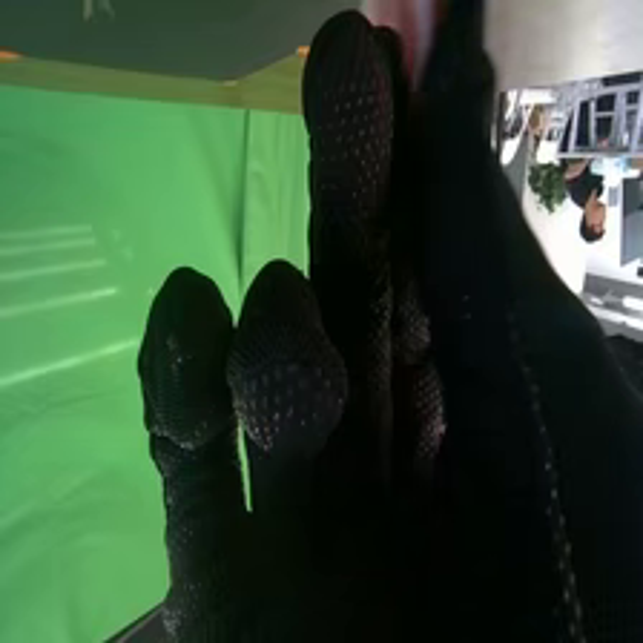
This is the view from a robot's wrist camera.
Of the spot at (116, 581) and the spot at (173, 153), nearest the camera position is the spot at (173, 153).
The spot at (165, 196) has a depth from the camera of 104.7 cm.
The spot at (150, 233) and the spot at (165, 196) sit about 8.2 cm from each other.
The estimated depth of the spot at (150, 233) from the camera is 104.0 cm.
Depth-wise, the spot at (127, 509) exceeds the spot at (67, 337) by 22.3 cm.
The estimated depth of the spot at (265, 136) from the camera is 120.8 cm.
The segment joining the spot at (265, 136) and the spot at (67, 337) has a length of 72.8 cm.
